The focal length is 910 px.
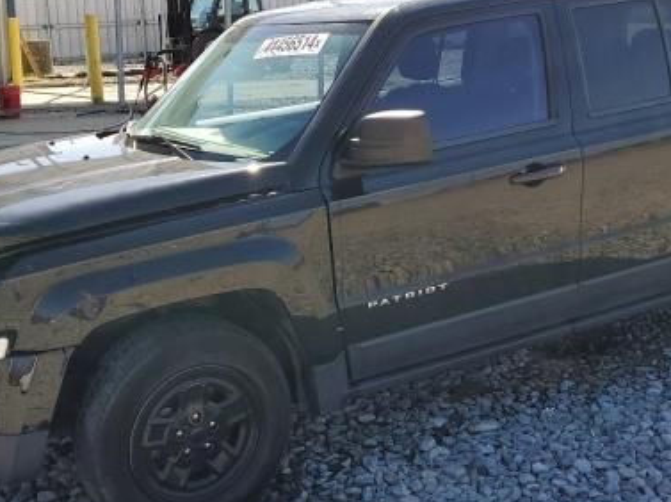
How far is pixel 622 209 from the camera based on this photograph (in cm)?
409

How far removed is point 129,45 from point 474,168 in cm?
3232

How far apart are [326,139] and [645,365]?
2.32 meters

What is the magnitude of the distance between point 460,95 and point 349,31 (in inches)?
20.2

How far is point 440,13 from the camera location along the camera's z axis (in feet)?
12.0

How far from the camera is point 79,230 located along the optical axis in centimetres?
291

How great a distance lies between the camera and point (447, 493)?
138 inches

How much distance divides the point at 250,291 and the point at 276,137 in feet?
2.06

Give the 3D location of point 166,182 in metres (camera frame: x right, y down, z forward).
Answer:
(-0.58, -0.24, 3.12)

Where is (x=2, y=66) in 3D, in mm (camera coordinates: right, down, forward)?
(-5975, -3307, 16155)

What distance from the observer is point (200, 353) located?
307cm

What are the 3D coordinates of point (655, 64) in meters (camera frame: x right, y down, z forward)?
(1.47, -0.85, 4.24)

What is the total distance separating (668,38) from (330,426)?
7.81 feet

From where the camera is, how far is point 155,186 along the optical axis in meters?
3.10

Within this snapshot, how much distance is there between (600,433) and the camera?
13.1ft

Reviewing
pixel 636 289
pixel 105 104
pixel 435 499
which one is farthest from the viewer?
pixel 105 104

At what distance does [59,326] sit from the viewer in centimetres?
284

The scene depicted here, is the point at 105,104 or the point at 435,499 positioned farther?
the point at 105,104

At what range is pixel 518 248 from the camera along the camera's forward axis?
381cm

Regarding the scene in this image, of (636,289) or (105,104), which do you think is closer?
(636,289)

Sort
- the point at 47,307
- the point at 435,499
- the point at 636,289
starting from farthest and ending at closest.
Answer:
the point at 636,289, the point at 435,499, the point at 47,307

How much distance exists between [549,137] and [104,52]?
3277cm

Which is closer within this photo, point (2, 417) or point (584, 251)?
point (2, 417)
